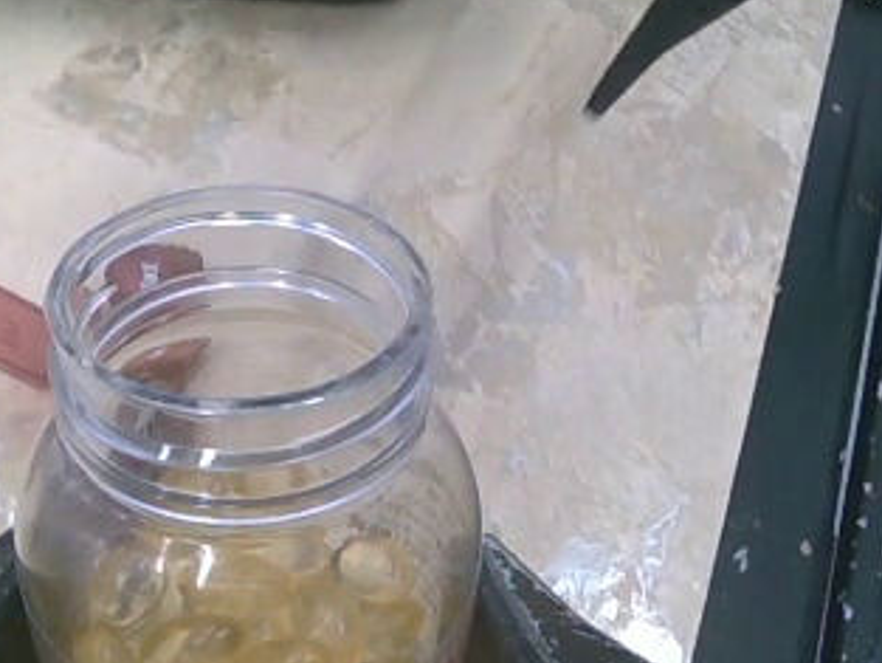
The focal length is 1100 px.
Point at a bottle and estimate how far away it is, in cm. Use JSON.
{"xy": [249, 531], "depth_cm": 9.8}
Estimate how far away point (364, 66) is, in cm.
46.2
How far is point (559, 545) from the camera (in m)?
0.35
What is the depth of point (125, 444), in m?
0.09
